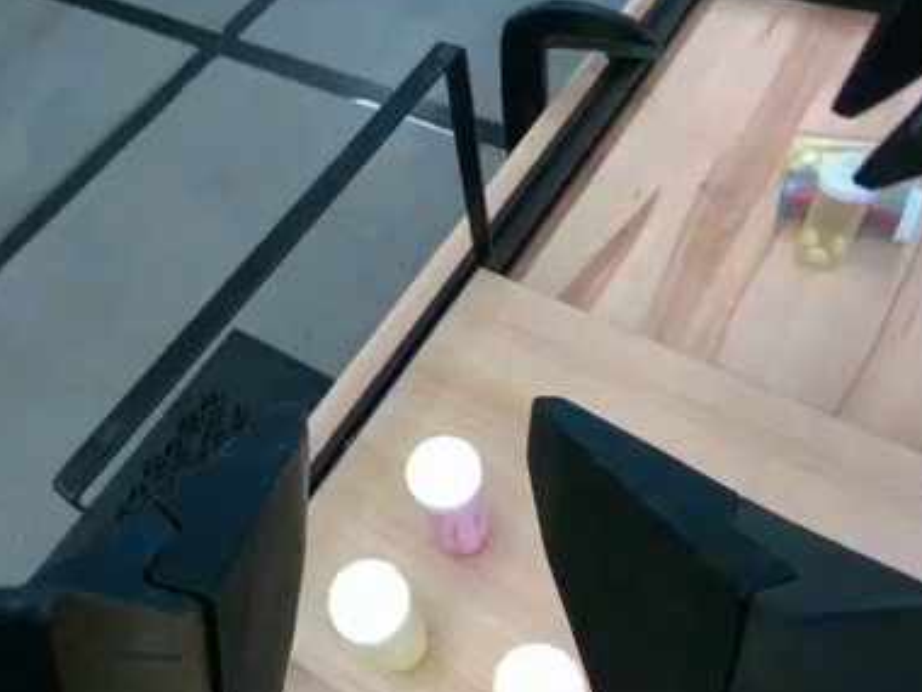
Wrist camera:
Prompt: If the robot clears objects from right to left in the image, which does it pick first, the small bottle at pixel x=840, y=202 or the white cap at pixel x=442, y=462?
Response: the small bottle

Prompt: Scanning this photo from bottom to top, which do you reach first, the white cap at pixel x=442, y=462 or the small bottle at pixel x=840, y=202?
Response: the white cap

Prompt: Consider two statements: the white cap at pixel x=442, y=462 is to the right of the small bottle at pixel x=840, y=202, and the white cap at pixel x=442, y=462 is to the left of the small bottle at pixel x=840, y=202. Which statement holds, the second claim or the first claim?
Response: the second claim

